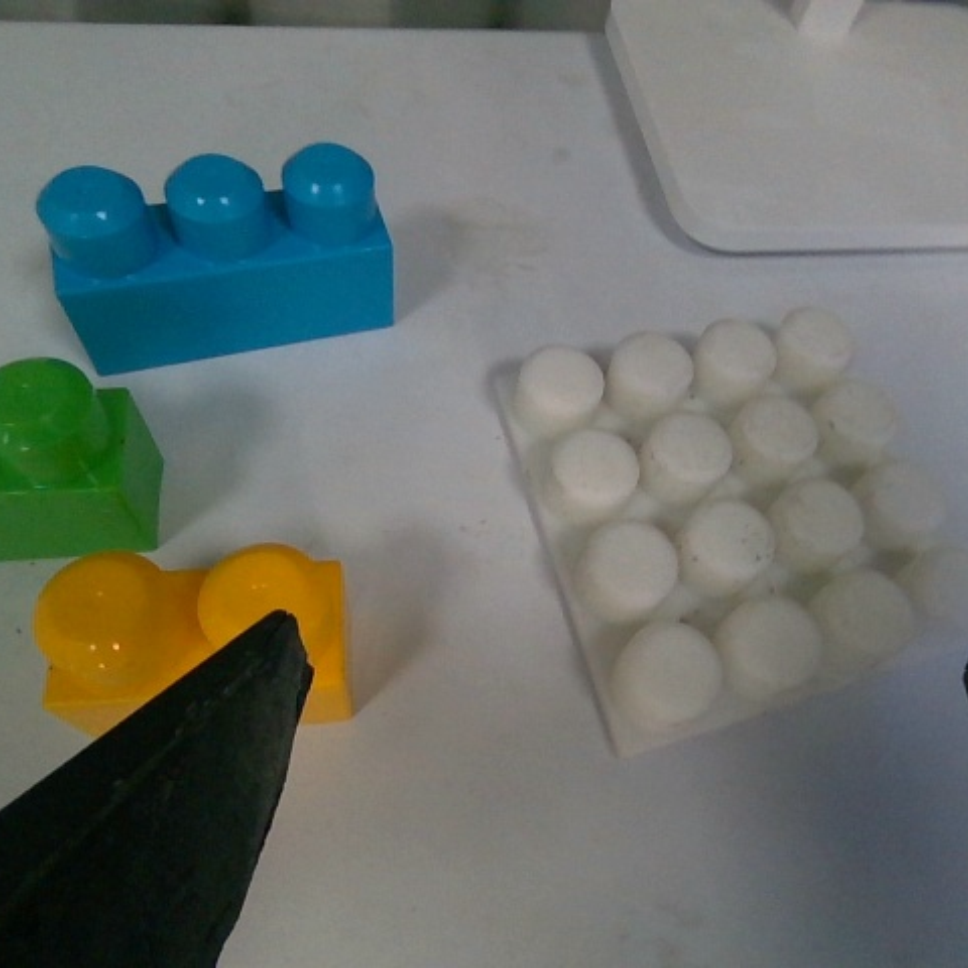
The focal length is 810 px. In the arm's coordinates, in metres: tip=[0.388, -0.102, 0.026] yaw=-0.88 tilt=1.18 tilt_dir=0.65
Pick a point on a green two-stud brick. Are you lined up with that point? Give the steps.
Green two-stud brick: at (33, 462)
Going straight down, the gripper lands at: (529, 874)
Gap right in the picture ≈ -0.124 m
Gap up in the picture ≈ 0.069 m
Picture right, in the arm's axes = (cos(yaw), sin(yaw)) = (cos(-0.88), sin(-0.88)) = (0.637, -0.771)
Picture up, in the arm's axes = (-sin(yaw), cos(yaw)) = (0.771, 0.637)
Move = gap right × picture right + gap up × picture up = -0.124 × (0.637, -0.771) + 0.069 × (0.771, 0.637) = (-0.026, 0.140) m
Goal = tip + move = (0.388, -0.102) + (-0.026, 0.140) = (0.362, 0.038) m
Length of the move = √((-0.026)² + 0.140²) = 0.142 m
Lined up (within 0.02 m)? 0.142 ≥ 0.02, so no
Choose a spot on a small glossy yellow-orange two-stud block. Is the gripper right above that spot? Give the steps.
Small glossy yellow-orange two-stud block: at (194, 638)
Going straight down, the gripper lands at: (529, 874)
Gap right in the picture ≈ -0.081 m
Gap up in the picture ≈ 0.034 m
Picture right, in the arm's axes = (cos(yaw), sin(yaw)) = (cos(-0.88), sin(-0.88)) = (0.637, -0.771)
Picture up, in the arm's axes = (-sin(yaw), cos(yaw)) = (0.771, 0.637)
Move = gap right × picture right + gap up × picture up = -0.081 × (0.637, -0.771) + 0.034 × (0.771, 0.637) = (-0.025, 0.084) m
Goal = tip + move = (0.388, -0.102) + (-0.025, 0.084) = (0.363, -0.018) m
Length of the move = √((-0.025)² + 0.084²) = 0.088 m
Lined up (within 0.02 m)? 0.088 ≥ 0.02, so no
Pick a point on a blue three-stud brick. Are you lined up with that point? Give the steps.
Blue three-stud brick: at (214, 253)
Going straight down, the gripper lands at: (529, 874)
Gap right in the picture ≈ -0.103 m
Gap up in the picture ≈ 0.149 m
Picture right, in the arm's axes = (cos(yaw), sin(yaw)) = (cos(-0.88), sin(-0.88)) = (0.637, -0.771)
Picture up, in the arm's axes = (-sin(yaw), cos(yaw)) = (0.771, 0.637)
Move = gap right × picture right + gap up × picture up = -0.103 × (0.637, -0.771) + 0.149 × (0.771, 0.637) = (0.049, 0.174) m
Goal = tip + move = (0.388, -0.102) + (0.049, 0.174) = (0.437, 0.072) m
Length of the move = √(0.049² + 0.174²) = 0.181 m
Lined up (within 0.02 m)? 0.181 ≥ 0.02, so no
